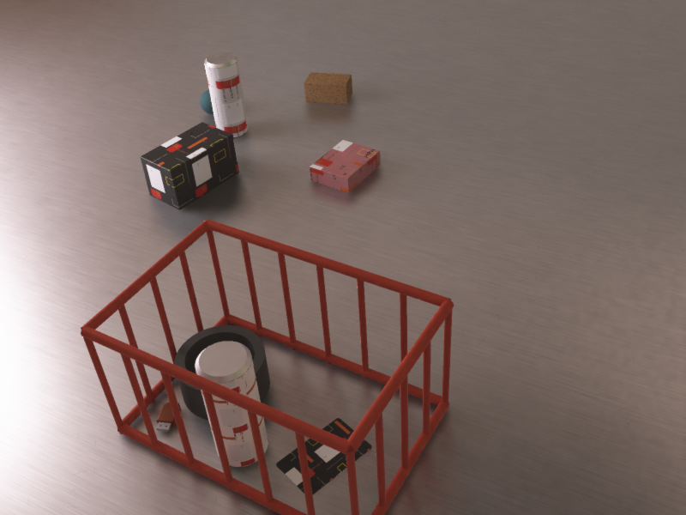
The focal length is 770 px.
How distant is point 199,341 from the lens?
864mm

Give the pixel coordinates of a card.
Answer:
[321, 458]

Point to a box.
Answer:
[345,166]

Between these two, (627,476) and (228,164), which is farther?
(228,164)

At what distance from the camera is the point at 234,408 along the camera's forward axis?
28.56 inches

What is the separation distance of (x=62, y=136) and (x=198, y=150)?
0.34 meters

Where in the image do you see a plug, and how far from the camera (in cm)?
(165,418), 82.9 cm

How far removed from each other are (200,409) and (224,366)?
0.459ft

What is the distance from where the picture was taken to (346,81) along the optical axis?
1355 mm

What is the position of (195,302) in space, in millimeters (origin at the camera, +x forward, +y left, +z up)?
(873, 167, -51)

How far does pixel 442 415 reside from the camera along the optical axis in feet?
2.66

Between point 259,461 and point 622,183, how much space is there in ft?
2.34

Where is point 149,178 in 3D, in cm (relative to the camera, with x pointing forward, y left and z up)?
(115.3, 28.8, 11.8)

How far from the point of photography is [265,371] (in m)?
0.84

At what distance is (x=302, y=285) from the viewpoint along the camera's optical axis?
1.00 metres

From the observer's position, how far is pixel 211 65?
121.9 cm

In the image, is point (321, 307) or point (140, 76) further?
point (140, 76)

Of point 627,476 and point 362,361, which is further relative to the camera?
point 362,361

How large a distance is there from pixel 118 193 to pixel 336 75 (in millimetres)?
442

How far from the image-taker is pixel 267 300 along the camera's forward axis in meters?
0.98
